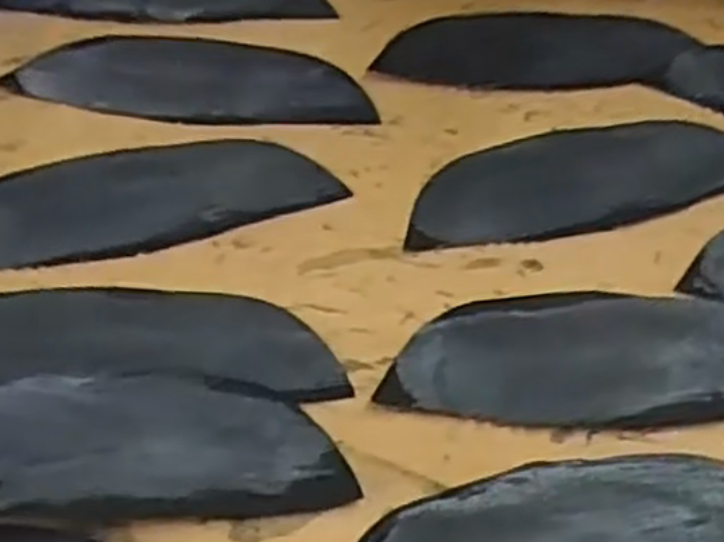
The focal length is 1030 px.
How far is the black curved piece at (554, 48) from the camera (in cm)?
41.9
